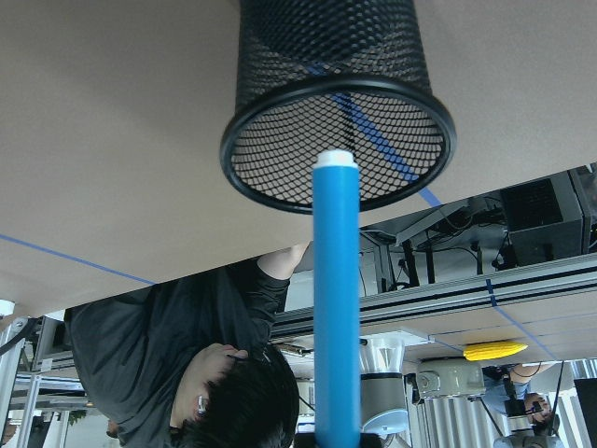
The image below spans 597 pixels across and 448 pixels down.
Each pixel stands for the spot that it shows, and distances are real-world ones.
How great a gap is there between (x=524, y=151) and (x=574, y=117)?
0.145 ft

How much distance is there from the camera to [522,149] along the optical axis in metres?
0.338

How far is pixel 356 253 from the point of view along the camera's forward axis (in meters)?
0.126

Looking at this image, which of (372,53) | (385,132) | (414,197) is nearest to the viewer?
(372,53)

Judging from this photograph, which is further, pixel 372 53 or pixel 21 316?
pixel 21 316

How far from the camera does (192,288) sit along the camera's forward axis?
0.994 m

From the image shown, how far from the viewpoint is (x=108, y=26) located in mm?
226

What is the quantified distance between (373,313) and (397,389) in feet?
0.840

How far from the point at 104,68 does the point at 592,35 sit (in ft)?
0.914

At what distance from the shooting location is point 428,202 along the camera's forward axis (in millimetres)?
410

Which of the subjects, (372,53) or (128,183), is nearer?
(372,53)

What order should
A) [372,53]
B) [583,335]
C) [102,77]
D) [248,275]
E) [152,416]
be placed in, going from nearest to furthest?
[372,53] < [102,77] < [152,416] < [248,275] < [583,335]

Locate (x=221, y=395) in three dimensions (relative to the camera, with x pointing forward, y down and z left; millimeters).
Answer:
(819, 329, 147)

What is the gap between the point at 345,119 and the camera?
206mm

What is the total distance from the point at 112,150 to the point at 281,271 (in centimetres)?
78.2

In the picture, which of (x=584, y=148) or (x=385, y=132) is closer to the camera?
(x=385, y=132)

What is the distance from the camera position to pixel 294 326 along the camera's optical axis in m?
1.180

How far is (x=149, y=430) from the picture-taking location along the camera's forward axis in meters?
0.868

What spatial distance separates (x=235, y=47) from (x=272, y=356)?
2.443ft

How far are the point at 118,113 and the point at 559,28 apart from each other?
0.270 metres

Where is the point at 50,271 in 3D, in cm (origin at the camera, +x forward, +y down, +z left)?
(56.6, 6.4, 32.6)

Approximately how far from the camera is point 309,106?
0.645 ft

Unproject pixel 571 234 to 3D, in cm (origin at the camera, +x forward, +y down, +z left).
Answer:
(134.3, 3.8, -85.3)
